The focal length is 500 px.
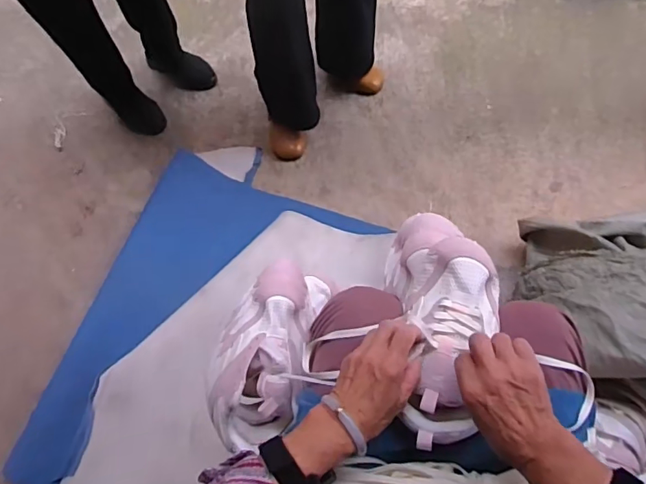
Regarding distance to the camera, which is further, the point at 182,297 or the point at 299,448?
the point at 182,297

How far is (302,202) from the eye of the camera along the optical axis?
1291 mm

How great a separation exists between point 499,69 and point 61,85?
4.552 ft

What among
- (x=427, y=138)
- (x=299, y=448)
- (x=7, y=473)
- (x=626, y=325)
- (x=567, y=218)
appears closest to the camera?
(x=299, y=448)

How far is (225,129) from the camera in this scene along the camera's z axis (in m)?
1.432

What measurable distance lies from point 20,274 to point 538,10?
1659 mm

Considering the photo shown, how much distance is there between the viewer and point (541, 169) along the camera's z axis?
3.960ft

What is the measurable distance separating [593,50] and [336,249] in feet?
3.179

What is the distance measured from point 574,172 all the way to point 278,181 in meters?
0.752

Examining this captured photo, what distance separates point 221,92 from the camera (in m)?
1.537

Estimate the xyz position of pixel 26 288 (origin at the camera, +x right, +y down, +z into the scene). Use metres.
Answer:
(-0.711, 0.113, 1.258)

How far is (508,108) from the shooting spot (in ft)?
4.348

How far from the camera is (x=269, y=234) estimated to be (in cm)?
113.7

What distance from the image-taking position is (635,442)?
0.752 metres

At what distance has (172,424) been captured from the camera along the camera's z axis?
1.046m

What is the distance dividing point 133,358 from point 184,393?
4.89 inches

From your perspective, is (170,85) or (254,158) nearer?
(254,158)

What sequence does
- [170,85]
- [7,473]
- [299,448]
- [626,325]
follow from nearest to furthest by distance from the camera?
[299,448]
[626,325]
[7,473]
[170,85]

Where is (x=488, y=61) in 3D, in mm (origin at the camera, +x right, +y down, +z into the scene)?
(492, -537, 1438)

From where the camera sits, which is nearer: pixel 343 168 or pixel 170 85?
pixel 343 168

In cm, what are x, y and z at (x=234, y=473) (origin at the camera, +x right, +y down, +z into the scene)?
(-8.0, 21.0, 45.8)

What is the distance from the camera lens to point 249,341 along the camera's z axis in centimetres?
64.5

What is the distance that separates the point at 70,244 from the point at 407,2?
1262 millimetres
